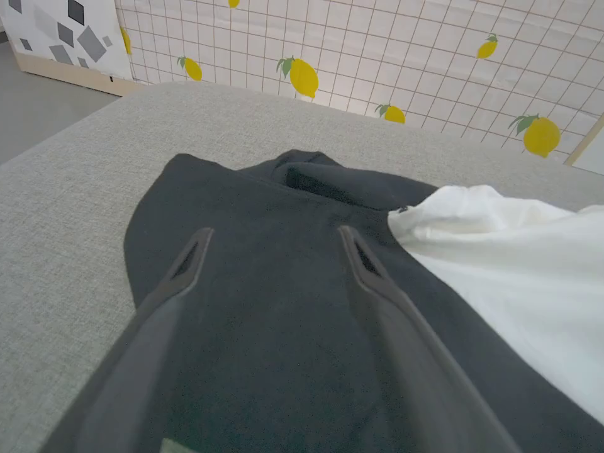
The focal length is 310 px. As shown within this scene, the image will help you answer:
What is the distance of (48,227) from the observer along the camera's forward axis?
0.173 metres

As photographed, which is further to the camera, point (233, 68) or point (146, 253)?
point (233, 68)

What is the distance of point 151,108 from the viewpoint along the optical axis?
1.012ft

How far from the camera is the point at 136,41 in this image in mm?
874

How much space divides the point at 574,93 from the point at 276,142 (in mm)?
783

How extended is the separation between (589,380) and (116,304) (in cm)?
22.8

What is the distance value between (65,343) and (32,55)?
1411mm

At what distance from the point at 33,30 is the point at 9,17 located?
0.100m

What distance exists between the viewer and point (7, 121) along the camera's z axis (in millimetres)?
858

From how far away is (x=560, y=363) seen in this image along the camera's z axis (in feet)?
0.529

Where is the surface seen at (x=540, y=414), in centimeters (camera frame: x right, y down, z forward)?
(10.0, 8.0, 14.1)

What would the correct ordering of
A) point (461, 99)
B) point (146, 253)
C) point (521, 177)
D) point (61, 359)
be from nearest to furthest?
point (61, 359), point (146, 253), point (521, 177), point (461, 99)

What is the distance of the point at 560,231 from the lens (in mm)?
180

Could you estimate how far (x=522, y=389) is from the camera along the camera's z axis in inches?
5.84

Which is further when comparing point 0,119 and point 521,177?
point 0,119

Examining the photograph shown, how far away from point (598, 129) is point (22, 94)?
1.718 m

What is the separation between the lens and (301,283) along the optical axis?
170 mm

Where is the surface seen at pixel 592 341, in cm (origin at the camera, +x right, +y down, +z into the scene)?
(14.5, 5.8, 16.9)

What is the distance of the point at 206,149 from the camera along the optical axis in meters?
0.256

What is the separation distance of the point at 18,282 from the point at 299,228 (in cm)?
15.8

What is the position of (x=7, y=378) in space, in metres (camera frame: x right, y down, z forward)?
(-0.124, 0.065, 0.115)

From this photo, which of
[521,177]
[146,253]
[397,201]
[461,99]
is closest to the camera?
[146,253]

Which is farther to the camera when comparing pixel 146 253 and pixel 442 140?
pixel 442 140
